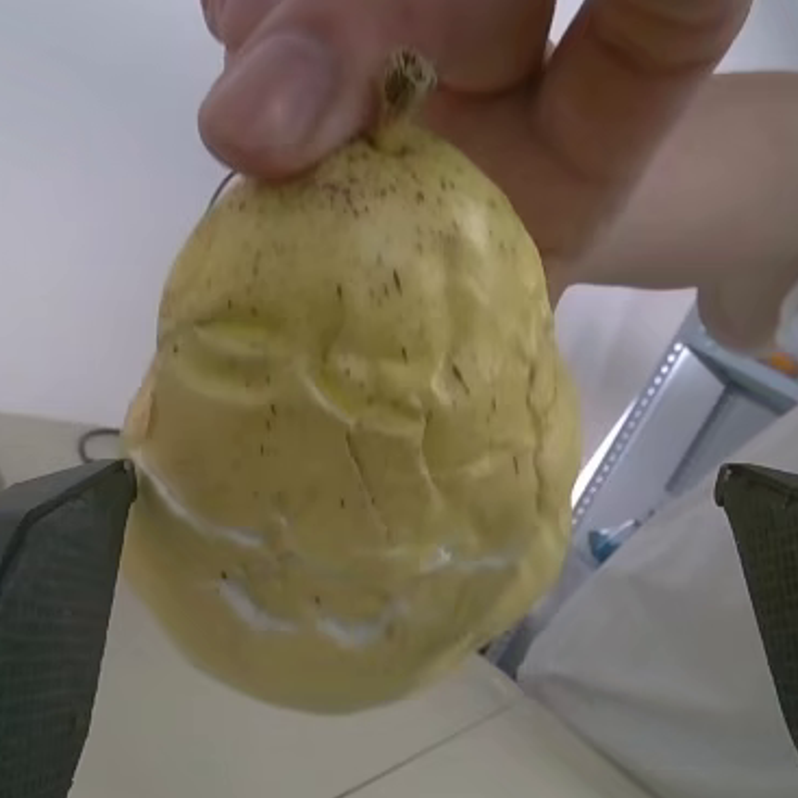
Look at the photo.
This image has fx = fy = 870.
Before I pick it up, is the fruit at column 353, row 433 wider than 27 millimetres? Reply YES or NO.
YES.
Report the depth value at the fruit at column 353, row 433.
~0.089 metres.
